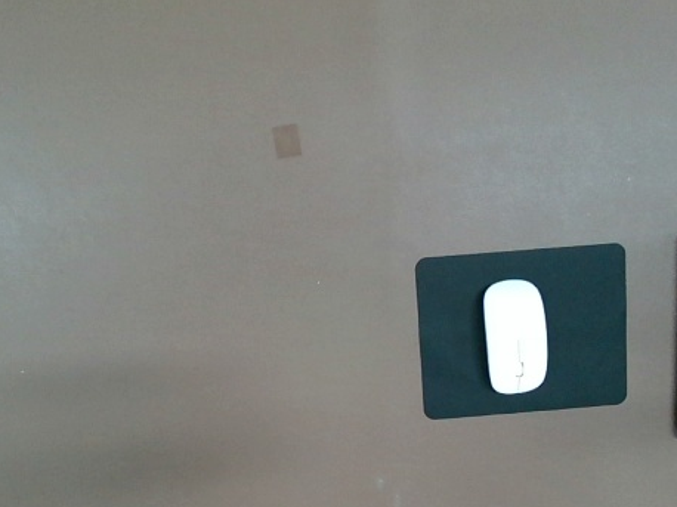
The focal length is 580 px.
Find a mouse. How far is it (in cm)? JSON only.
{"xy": [513, 309], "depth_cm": 55.0}
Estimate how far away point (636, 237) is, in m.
0.55
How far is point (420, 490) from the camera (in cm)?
58.7
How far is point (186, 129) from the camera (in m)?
0.54
